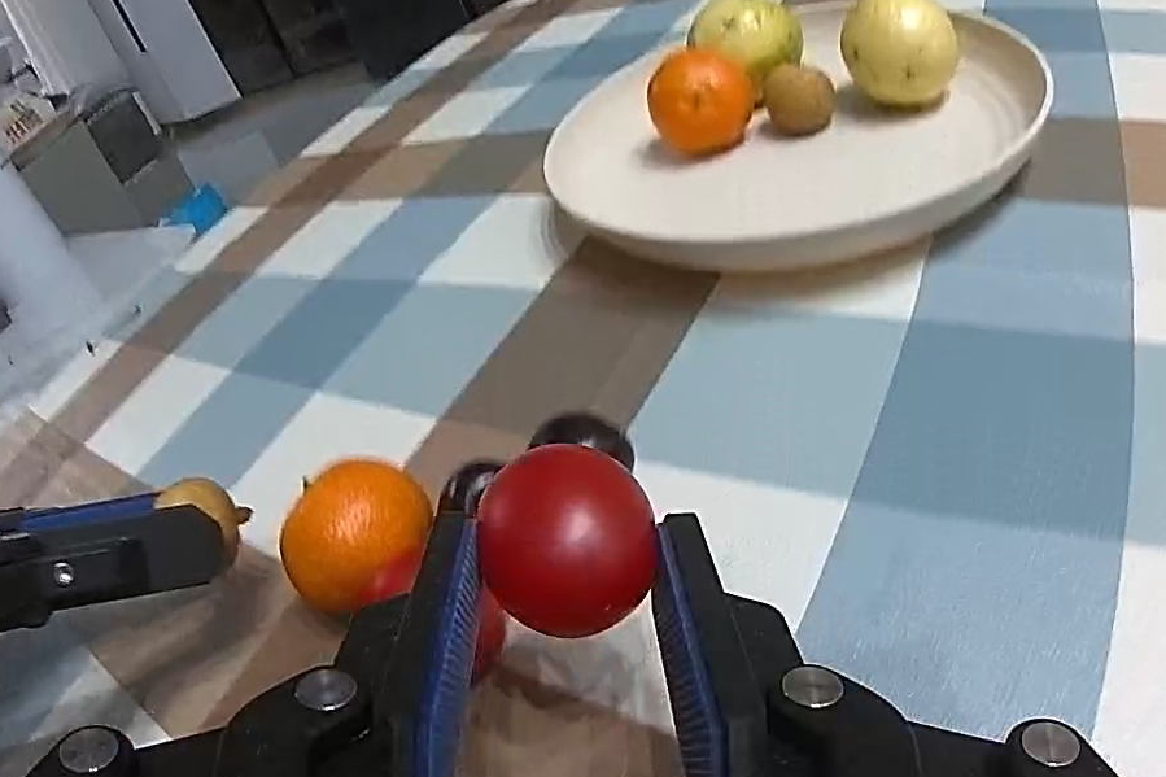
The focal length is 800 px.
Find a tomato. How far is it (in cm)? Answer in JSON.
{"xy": [564, 527], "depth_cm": 11.9}
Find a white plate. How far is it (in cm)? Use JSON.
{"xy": [889, 175], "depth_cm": 27.0}
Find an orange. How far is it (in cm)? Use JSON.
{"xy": [356, 515], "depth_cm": 18.3}
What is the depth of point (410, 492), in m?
0.20
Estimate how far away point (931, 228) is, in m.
0.22
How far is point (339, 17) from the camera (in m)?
2.91
